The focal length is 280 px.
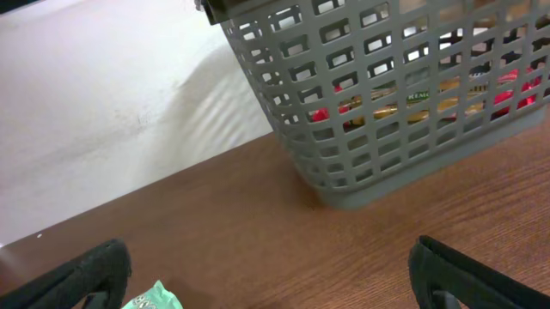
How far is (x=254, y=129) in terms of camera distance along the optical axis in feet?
2.028

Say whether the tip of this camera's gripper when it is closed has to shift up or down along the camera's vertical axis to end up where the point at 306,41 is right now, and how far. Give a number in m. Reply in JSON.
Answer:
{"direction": "up", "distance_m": 0.126}

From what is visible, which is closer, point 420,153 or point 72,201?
point 420,153

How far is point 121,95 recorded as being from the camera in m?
0.534

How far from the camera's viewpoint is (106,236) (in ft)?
1.622

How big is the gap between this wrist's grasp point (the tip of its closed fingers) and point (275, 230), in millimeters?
276

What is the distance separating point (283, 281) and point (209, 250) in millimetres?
126

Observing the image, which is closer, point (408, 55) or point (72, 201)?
point (408, 55)

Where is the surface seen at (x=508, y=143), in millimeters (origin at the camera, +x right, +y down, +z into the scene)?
(296, -15, 352)

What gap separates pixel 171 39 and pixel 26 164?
38.2 centimetres

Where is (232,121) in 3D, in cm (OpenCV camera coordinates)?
(-9.4, -7.3, 60.1)

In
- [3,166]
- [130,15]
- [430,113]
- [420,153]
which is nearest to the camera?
[430,113]

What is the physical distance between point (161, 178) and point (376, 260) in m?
0.497

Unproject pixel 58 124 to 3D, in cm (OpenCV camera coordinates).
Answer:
(-41.9, -5.8, 53.2)

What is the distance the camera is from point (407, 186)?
1.145 ft

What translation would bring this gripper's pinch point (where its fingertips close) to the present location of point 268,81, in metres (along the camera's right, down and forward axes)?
(-0.006, -0.101, 0.163)

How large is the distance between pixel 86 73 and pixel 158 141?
0.576 feet

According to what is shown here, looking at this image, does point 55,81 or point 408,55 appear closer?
point 408,55

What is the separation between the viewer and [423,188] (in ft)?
1.108

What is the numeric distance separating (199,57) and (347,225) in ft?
1.353

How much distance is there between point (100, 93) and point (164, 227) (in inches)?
11.42

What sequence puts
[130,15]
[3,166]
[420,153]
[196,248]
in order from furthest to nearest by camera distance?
[3,166], [130,15], [196,248], [420,153]

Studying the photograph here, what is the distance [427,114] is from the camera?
0.969ft

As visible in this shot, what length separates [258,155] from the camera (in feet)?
1.841

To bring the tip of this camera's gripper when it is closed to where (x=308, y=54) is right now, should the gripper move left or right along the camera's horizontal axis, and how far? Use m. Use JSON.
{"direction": "right", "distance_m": 0.027}

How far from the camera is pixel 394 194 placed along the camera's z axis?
0.345 m

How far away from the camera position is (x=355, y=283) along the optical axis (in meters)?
0.265
